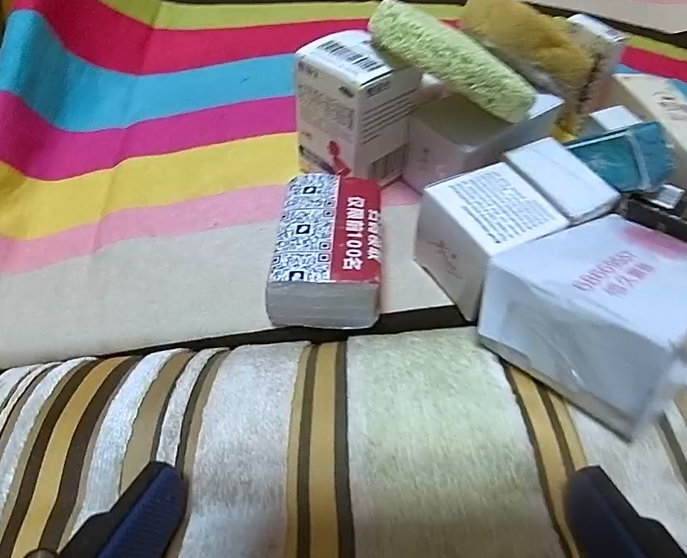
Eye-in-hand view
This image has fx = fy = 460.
<question>20 centimetres — is the spot at (342, 556) closer than that to the camera? (Y/N)</question>
<answer>Y</answer>
<question>5 centimetres — is the spot at (622, 346) closer than that to the camera? (Y/N)</question>
<answer>N</answer>
<question>8 centimetres — is the spot at (300, 328) closer than that to the camera? (Y/N)</question>
<answer>N</answer>
<question>7 centimetres — is the spot at (379, 9) closer than that to the camera? (Y/N)</question>
<answer>N</answer>
